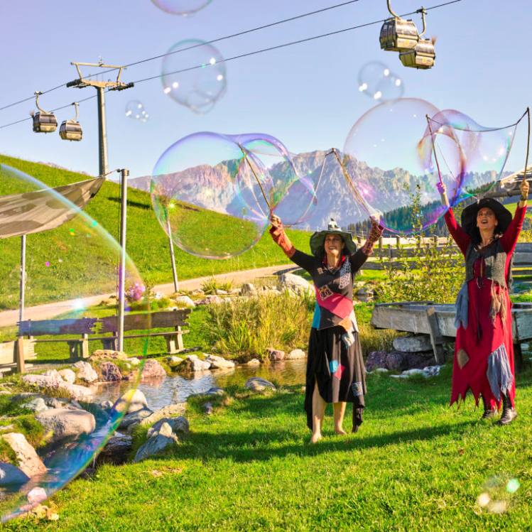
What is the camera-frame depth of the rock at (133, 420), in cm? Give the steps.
Edges: (117, 429), (152, 411)
True span parallel to the image plane ≈ 43.1 cm
Apparent span = √((152 - 117)² + (429 - 411)²) = 39 px
Focal length ≈ 700 px
Distance from the camera = focal length · true span / apparent span = 700 · 43.1 / 39 = 773.6 cm
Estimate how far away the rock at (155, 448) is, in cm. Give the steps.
Edges: (133, 457), (177, 440)
True span parallel to the image plane ≈ 42.3 cm
Apparent span = √((177 - 133)² + (457 - 440)²) = 47 px
Distance from the camera = focal length · true span / apparent span = 700 · 42.3 / 47 = 630.0 cm
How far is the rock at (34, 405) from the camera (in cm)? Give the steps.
Edges: (20, 406), (46, 403)
True span parallel to the image plane ≈ 17.6 cm
Apparent span = √((46 - 20)² + (406 - 403)²) = 26 px
Distance from the camera = focal length · true span / apparent span = 700 · 17.6 / 26 = 473.8 cm
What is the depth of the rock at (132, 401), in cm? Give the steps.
Edges: (112, 406), (147, 406)
True span parallel to the image plane ≈ 40.7 cm
Apparent span = 147 - 112 = 35 px
Distance from the camera = focal length · true span / apparent span = 700 · 40.7 / 35 = 814.0 cm
